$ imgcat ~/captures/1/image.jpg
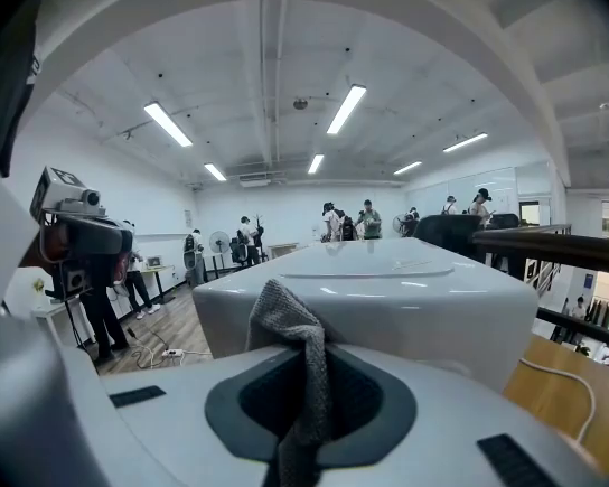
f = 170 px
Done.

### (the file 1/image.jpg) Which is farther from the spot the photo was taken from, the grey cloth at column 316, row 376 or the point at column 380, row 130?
The point at column 380, row 130

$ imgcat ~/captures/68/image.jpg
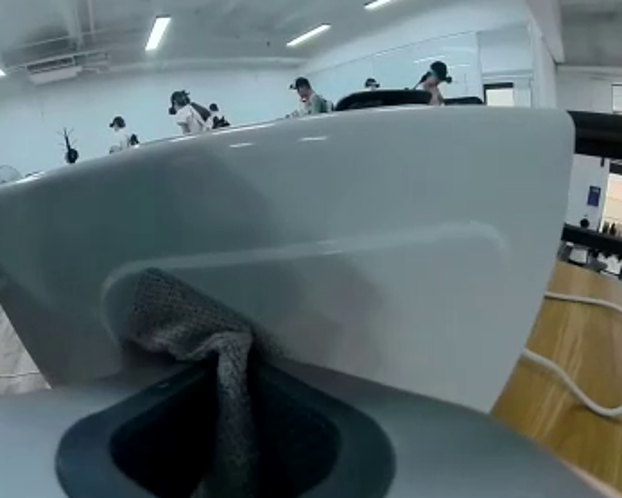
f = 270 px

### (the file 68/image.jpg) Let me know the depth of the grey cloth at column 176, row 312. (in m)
0.10 m

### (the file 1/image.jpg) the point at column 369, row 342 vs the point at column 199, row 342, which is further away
The point at column 199, row 342

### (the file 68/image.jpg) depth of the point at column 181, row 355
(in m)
0.10 m

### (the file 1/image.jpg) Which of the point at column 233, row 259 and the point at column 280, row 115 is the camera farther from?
The point at column 233, row 259

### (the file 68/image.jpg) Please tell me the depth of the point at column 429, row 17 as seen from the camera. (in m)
3.52 m

